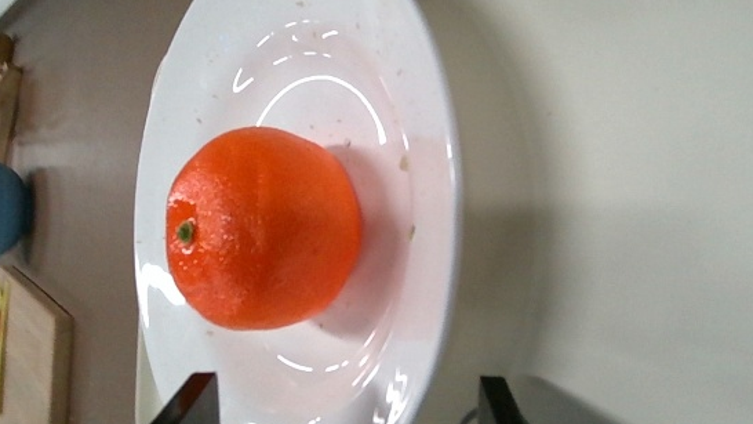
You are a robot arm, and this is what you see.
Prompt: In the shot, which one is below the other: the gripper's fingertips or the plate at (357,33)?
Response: the gripper's fingertips

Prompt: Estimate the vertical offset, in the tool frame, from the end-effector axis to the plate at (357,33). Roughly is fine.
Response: 11 cm up

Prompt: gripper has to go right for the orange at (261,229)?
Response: no

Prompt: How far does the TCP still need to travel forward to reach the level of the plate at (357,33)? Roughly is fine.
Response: 3 cm

